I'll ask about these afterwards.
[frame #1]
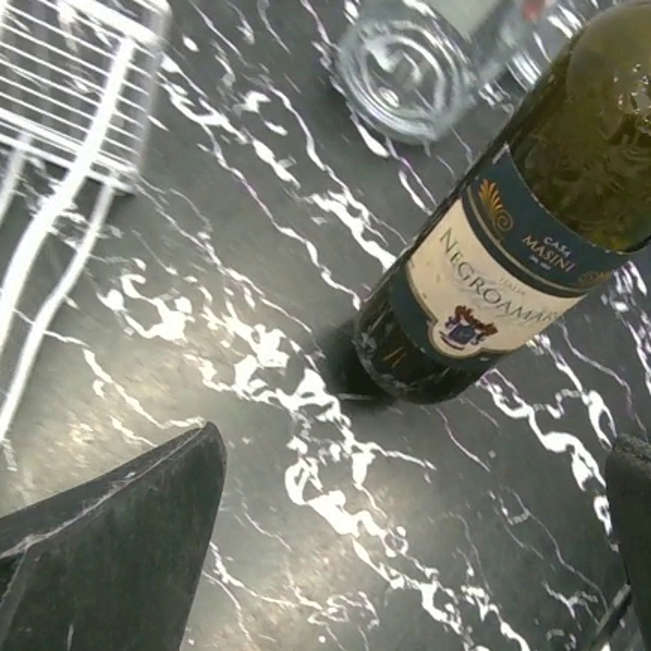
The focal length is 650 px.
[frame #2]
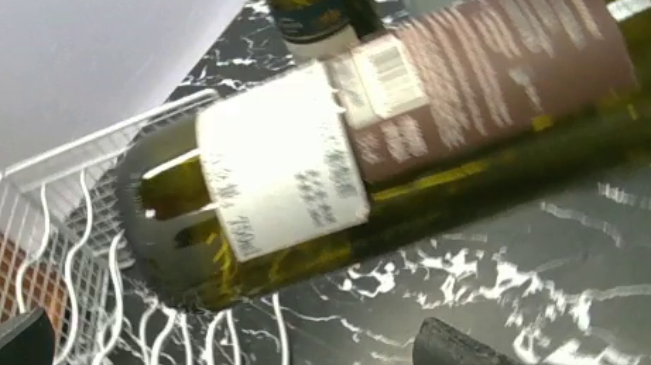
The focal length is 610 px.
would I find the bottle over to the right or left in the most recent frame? right
